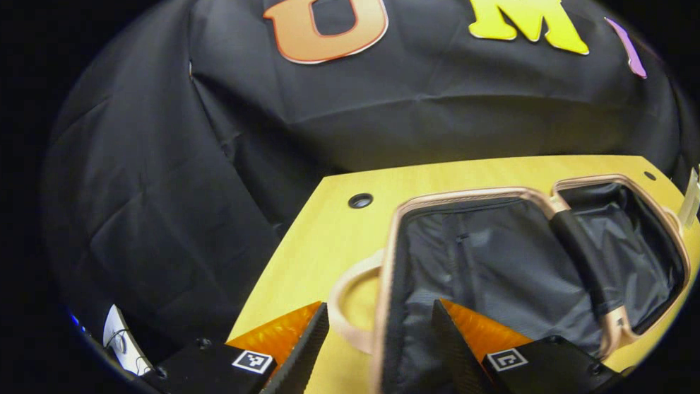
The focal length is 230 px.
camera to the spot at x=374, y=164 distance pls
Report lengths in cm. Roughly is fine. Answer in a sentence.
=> Measured from the camera, the spot at x=374, y=164 is 54 centimetres away.
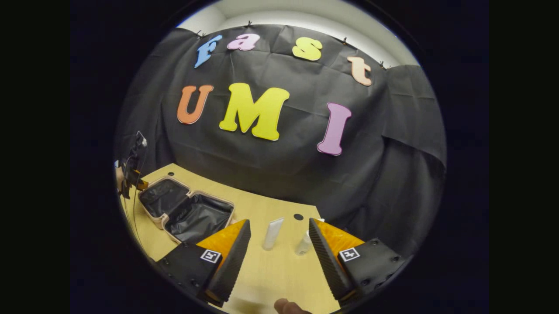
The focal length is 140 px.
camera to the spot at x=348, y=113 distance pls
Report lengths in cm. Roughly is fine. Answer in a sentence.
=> Measured from the camera, the spot at x=348, y=113 is 69 centimetres away.
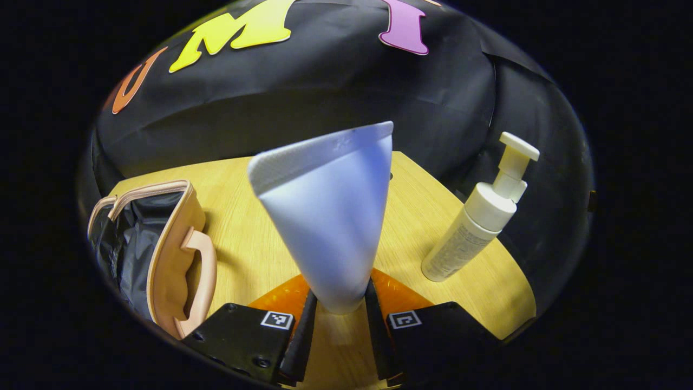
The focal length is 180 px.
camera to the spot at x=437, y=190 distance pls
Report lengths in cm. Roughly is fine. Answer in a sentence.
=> Measured from the camera, the spot at x=437, y=190 is 33 centimetres away.
